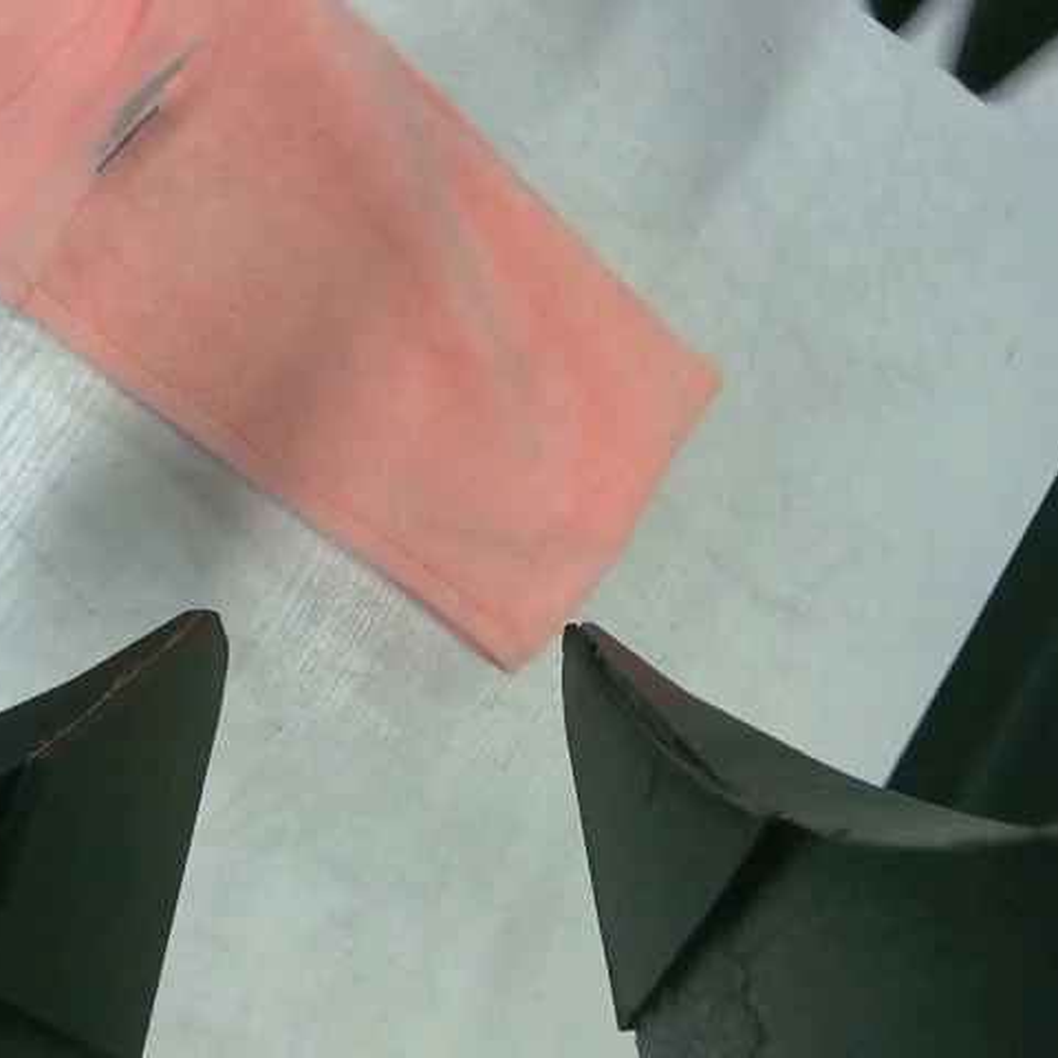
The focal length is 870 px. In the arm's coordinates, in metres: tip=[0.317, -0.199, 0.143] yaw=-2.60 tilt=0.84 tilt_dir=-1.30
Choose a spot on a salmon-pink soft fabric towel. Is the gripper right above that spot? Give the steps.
Salmon-pink soft fabric towel: at (307, 265)
Going straight down, the gripper lands at: (288, 558)
Offset right in the image ≈ 0.005 m
Offset up in the image ≈ 0.090 m
Image right, in the arm's axes = (cos(yaw), sin(yaw)) = (cos(-2.60), sin(-2.60)) = (-0.857, -0.516)
Image up, in the arm's axes = (-sin(yaw), cos(yaw)) = (0.516, -0.857)
Move = offset right × image right + offset up × image up = 0.005 × (-0.857, -0.516) + 0.090 × (0.516, -0.857) = (0.042, -0.080) m
New position = tip + move = (0.317, -0.199) + (0.042, -0.080) = (0.359, -0.279) m
Length of the move = √(0.042² + (-0.080)²) = 0.090 m
Lined up (within 0.02 m)? 0.090 ≥ 0.02, so no
